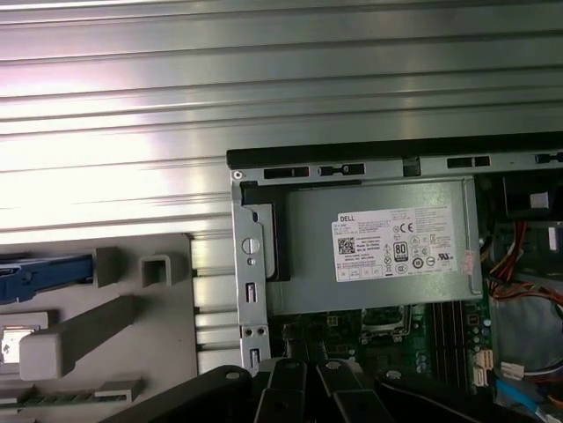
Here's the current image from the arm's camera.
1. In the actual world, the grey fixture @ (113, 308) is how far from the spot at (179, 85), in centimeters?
roughly 23.5 cm
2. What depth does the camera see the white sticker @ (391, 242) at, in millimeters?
roughly 217 mm
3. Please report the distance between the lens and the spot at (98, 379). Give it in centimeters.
roughly 35.6 cm
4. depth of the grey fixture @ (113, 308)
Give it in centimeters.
roughly 31.9 cm
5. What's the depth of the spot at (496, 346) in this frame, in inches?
roughly 14.4 in
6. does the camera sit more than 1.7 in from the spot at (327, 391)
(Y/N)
Y
